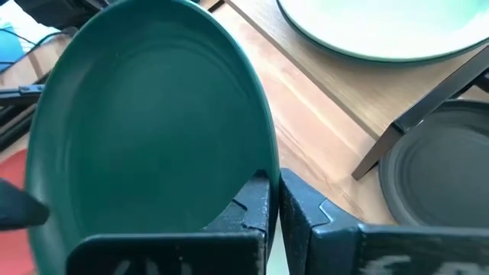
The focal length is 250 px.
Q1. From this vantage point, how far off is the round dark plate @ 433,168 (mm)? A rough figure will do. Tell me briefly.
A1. Roughly 307 millimeters from the viewpoint.

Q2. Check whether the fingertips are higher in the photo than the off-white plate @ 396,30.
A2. No.

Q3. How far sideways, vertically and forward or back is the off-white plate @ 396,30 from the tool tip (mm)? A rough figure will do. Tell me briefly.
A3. Approximately 114 millimeters right, 67 millimeters up and 131 millimeters forward.

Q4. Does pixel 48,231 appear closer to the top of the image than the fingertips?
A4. No.

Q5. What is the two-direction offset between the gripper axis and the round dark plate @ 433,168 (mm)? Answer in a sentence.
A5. The sideways and vertical offset from the gripper's axis to the round dark plate @ 433,168 is 220 millimeters right and 88 millimeters down.

